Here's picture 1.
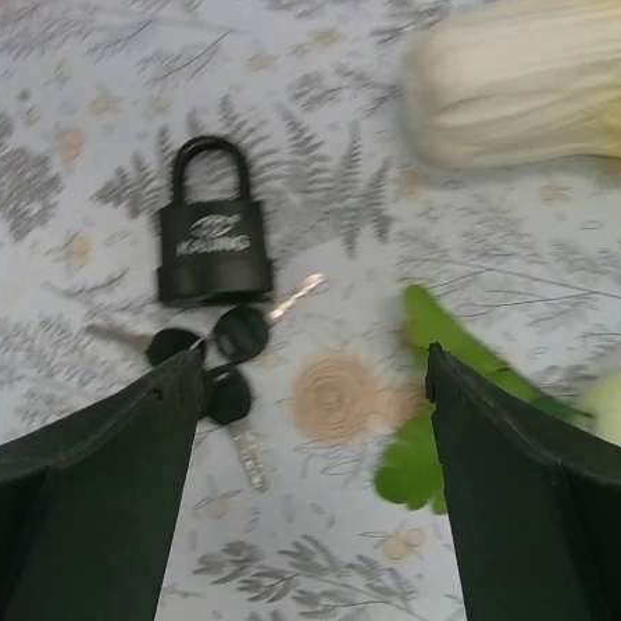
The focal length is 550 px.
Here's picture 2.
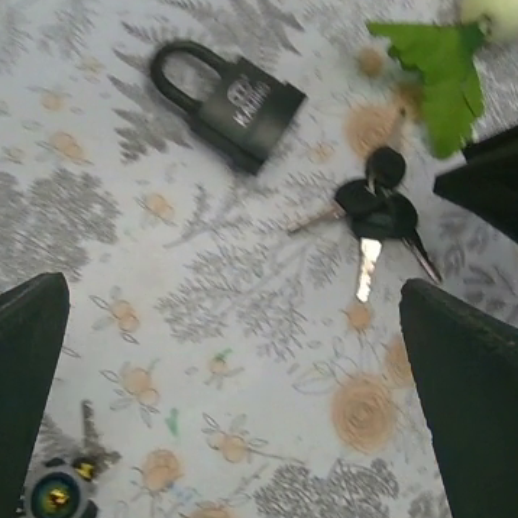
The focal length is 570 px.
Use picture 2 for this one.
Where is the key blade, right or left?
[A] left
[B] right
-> [B] right
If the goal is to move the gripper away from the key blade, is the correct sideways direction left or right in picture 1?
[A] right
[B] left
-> [A] right
